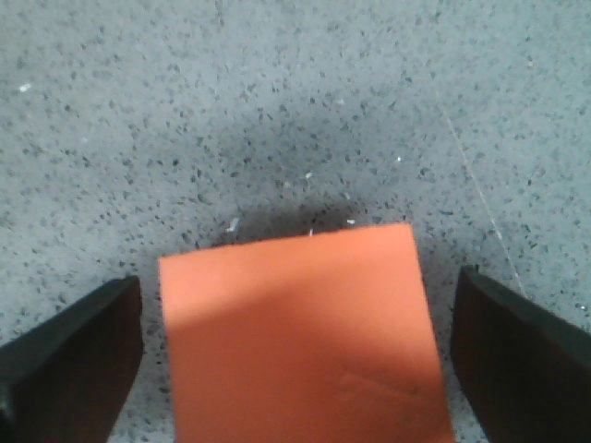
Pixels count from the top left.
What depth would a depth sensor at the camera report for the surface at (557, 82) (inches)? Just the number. 8
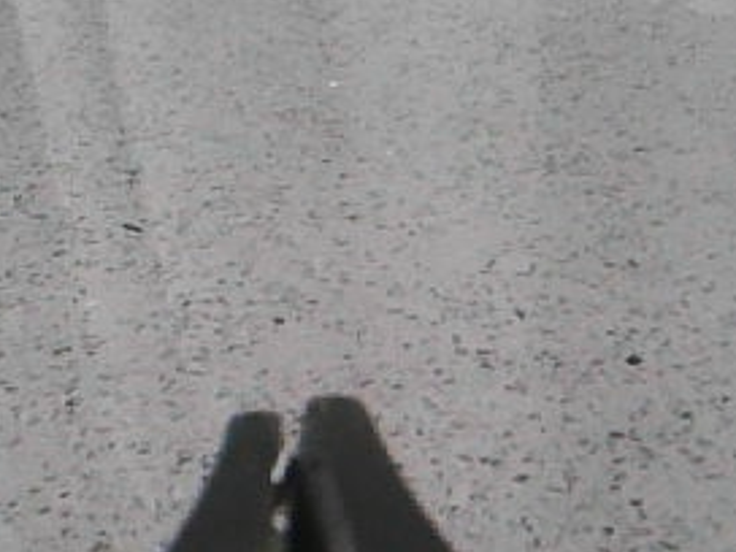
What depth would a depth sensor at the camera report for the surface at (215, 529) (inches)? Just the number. 4
